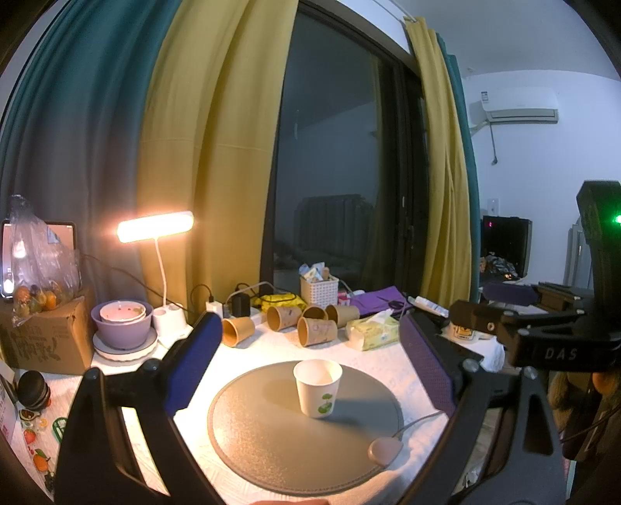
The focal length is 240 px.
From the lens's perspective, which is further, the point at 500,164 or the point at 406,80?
the point at 500,164

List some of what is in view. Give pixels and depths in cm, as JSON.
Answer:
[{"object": "white paper cup", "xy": [318, 388], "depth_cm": 28.7}, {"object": "round grey mat", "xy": [271, 446], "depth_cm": 24.2}]

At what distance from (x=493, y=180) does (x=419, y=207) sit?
1188 millimetres

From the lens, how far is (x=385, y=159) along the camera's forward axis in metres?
1.255

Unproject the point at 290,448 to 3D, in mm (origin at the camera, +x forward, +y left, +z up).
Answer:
(240, 26, -271)

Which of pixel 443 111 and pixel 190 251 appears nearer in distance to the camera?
pixel 190 251

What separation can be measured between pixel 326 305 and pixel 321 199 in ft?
1.455

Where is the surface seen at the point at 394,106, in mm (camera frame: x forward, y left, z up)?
(1186, -515, 874)

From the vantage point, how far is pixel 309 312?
0.640m

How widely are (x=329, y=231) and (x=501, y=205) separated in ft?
5.612

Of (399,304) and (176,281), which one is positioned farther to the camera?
(399,304)

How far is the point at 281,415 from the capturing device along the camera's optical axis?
309mm

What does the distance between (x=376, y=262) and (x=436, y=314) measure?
2.264 feet

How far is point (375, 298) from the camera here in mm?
781

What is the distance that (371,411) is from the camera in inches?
12.41

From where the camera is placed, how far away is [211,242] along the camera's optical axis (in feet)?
1.924

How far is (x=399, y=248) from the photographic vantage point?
1245 millimetres

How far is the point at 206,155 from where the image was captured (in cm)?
54.0
